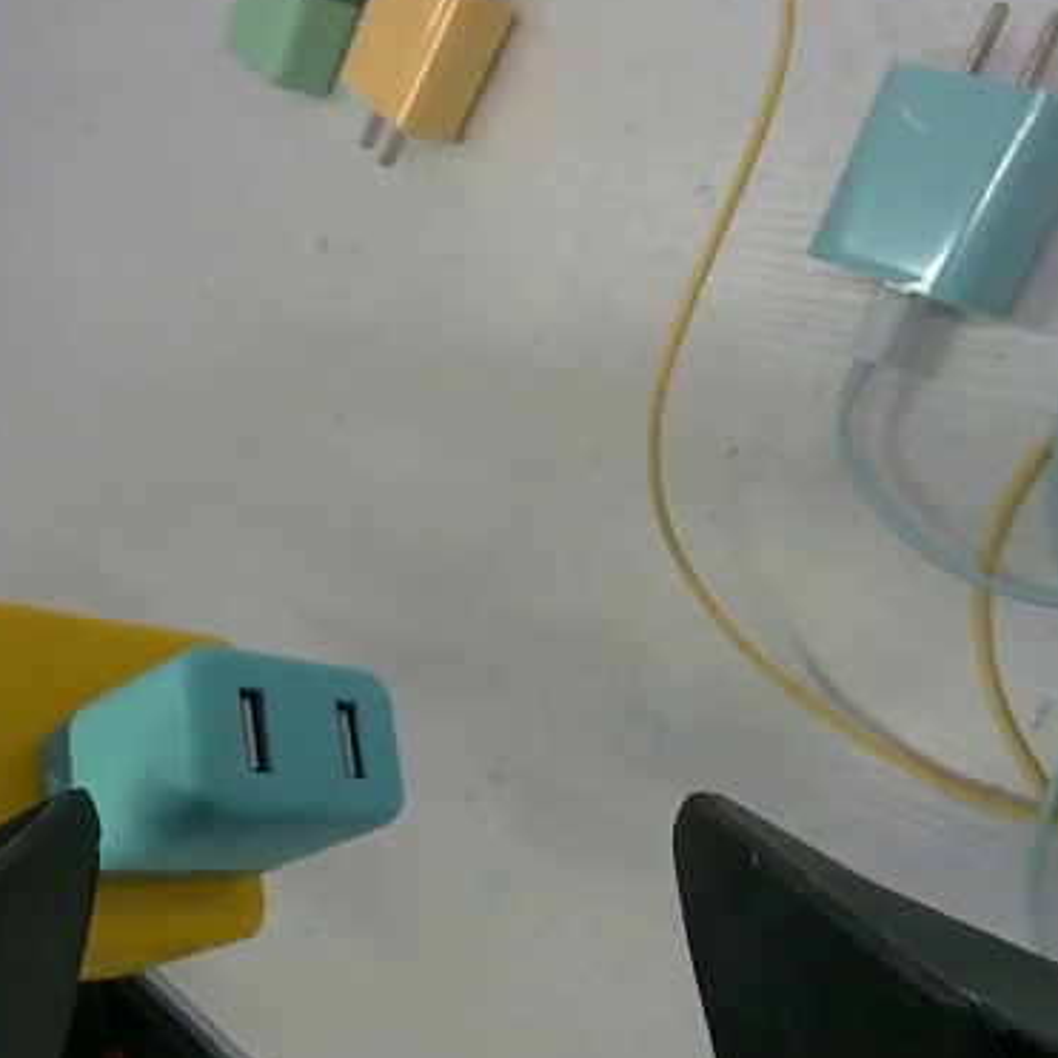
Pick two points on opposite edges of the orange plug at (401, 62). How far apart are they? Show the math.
True size ≈ 4.1 cm
Opposite edges: (356, 42), (475, 96)
Size in pixels = √((475 − 356)² + (96 − 42)²) = 131 px
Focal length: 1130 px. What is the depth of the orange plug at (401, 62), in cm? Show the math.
Depth = focal length × true size ÷ size in pixels = 1130 × 4.1 ÷ 131 = 35.4 cm
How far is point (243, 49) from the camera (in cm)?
39.1
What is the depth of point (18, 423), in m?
0.61
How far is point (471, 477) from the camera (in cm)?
36.9
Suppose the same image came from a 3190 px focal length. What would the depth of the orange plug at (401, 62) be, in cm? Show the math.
Depth = focal length × true size ÷ size in pixels = 3190 × 4.1 ÷ 131 = 99.8 cm
